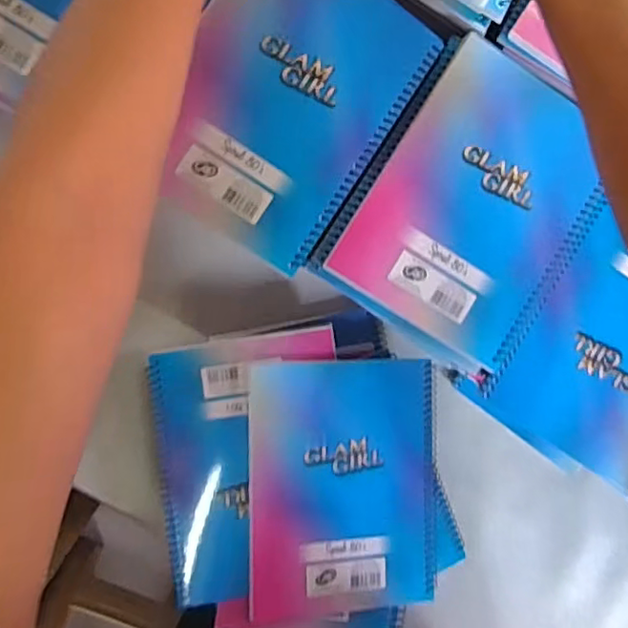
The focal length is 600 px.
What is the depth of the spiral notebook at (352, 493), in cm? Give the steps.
Edges: (338, 360), (338, 614)
Physical size: about 20.3 cm
Size in the image = 614 - 360 = 254 px
Depth = focal length * physical size / size in the image = 600 * 20.3 / 254 = 48.0 cm
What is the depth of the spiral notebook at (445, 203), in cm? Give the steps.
Edges: (550, 86), (400, 323)
Physical size: about 20.2 cm
Size in the image = sqrt((550 - 400)^2 + (323 - 86)^2) = 280 px
Depth = focal length * physical size / size in the image = 600 * 20.2 / 280 = 43.3 cm
